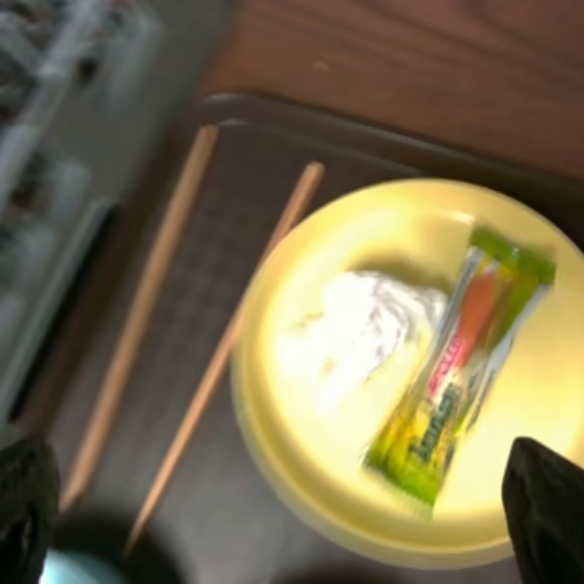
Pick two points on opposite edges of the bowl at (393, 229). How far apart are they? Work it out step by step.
Physical size ~ 19.5 cm
Edges: (282, 498), (570, 241)
Size in the image = sqrt((570 - 282)**2 + (498 - 241)**2) = 386 px
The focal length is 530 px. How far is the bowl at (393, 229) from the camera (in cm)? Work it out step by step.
Depth = focal length * physical size / size in the image = 530 * 19.5 / 386 = 26.8 cm
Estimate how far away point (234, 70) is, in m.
0.346
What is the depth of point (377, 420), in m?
0.273
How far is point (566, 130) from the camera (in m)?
0.290
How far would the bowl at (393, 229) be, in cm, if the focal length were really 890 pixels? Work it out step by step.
Depth = focal length * physical size / size in the image = 890 * 19.5 / 386 = 45.0 cm
